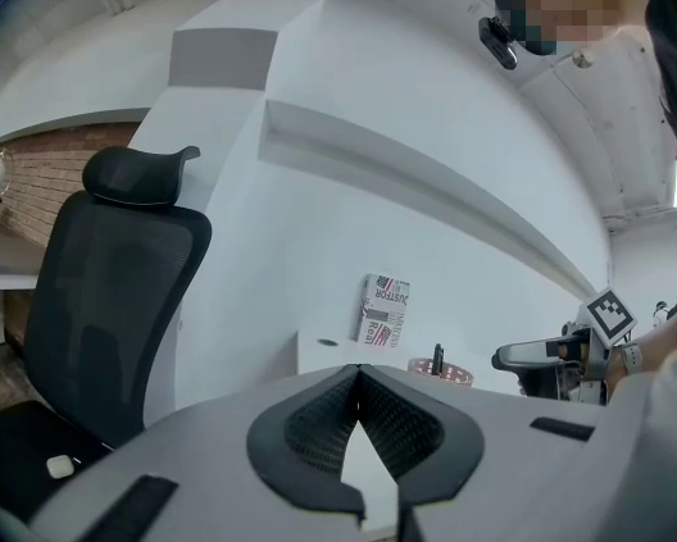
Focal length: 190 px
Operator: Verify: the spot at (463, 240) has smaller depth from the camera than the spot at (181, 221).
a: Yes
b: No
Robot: b
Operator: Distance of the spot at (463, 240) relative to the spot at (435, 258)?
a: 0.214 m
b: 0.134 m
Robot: a
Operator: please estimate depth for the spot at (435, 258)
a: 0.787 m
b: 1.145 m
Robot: a
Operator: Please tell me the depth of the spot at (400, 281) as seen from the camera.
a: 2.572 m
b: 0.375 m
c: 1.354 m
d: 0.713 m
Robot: d
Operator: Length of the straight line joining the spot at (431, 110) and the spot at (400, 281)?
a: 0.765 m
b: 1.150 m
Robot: a
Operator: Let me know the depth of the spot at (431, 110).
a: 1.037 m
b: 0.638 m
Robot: b
